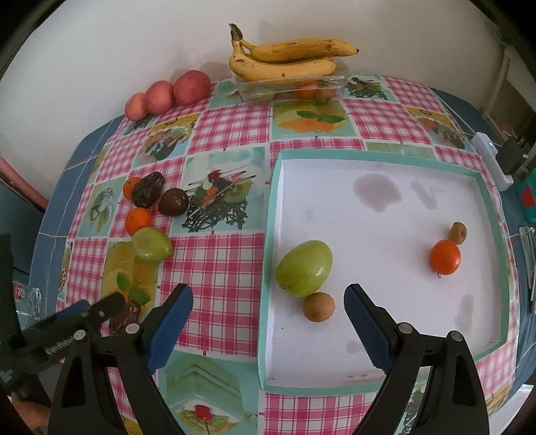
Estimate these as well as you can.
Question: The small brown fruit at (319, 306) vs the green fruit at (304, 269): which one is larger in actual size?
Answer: green fruit

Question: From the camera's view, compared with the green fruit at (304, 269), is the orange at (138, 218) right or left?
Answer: left

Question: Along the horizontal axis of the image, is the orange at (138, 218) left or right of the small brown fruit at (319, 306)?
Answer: left

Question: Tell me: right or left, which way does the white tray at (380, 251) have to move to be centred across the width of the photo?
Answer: left

